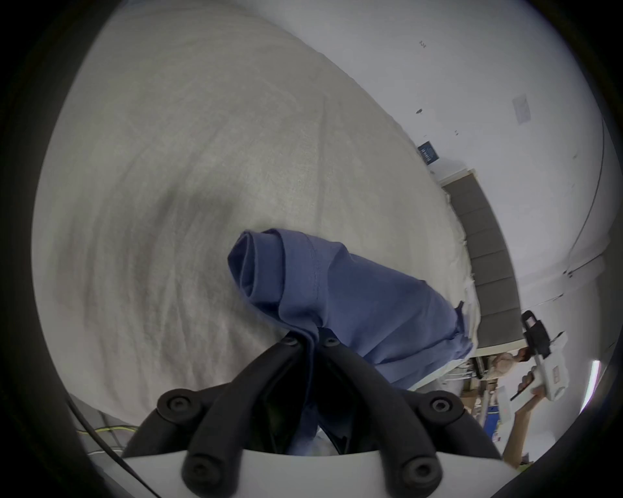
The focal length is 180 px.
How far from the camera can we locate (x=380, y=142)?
14.75 inches

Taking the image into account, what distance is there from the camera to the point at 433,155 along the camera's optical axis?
1.010 metres

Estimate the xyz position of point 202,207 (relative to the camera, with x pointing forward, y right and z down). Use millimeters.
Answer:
(100, -68, -26)

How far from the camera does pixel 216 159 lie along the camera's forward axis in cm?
11.2

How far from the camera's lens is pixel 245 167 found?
0.126m

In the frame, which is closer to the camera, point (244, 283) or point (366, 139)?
point (244, 283)

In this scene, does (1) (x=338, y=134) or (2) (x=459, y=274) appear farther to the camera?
(2) (x=459, y=274)

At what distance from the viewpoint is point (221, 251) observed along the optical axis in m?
0.102

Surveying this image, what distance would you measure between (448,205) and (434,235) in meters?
0.697

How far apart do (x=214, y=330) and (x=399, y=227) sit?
28.8 centimetres

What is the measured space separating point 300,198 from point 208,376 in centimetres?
14.7

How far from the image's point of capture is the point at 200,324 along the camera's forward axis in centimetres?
8.4

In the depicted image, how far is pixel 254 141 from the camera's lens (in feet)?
0.450

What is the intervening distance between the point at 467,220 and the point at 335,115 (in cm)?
111.0

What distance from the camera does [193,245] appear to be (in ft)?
0.301

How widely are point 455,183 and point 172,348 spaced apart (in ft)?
5.113

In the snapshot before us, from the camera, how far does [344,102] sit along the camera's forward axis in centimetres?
32.4

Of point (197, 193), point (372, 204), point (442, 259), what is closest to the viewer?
point (197, 193)

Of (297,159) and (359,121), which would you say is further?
(359,121)

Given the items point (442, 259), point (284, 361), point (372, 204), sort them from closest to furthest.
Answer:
point (284, 361) < point (372, 204) < point (442, 259)

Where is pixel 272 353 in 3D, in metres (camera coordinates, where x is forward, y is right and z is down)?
(0.075, -0.019, 0.048)

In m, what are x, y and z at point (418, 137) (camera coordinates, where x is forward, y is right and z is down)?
(0.933, 0.700, -0.738)

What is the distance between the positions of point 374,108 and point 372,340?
800 mm
